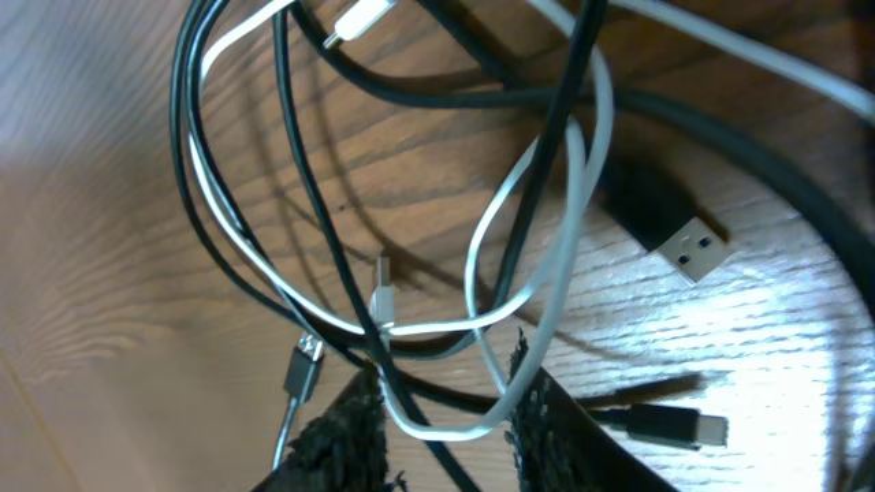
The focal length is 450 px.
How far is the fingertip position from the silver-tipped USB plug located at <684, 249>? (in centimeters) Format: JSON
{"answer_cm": 7.2}
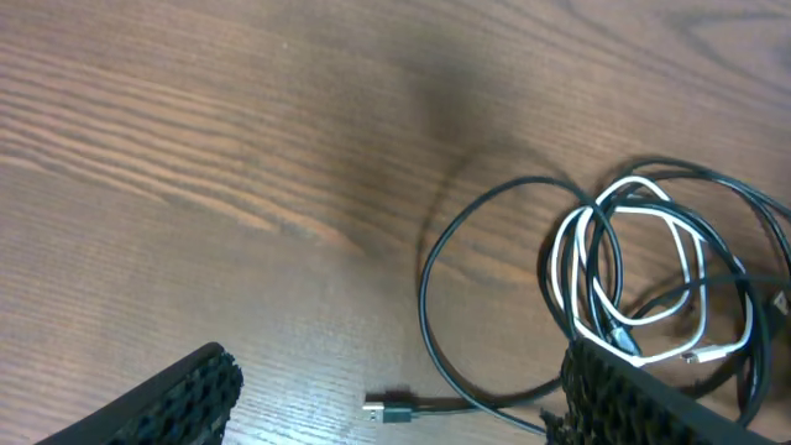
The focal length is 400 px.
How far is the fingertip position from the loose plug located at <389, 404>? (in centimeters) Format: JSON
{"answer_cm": 17.2}
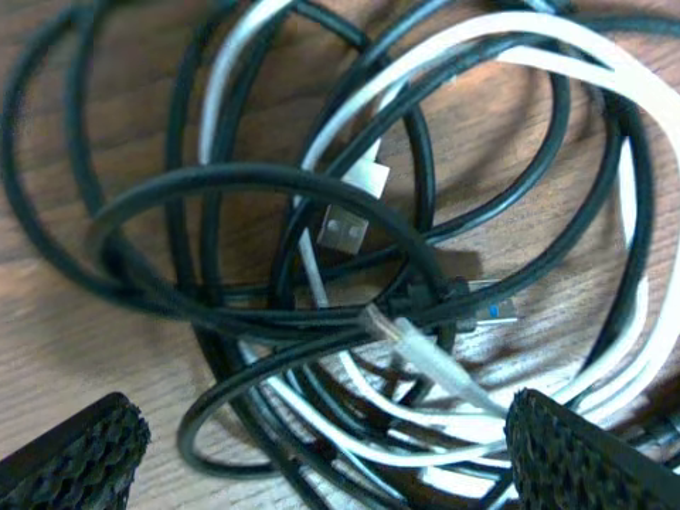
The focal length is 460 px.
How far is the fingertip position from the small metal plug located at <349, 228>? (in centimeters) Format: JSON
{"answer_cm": 5.5}
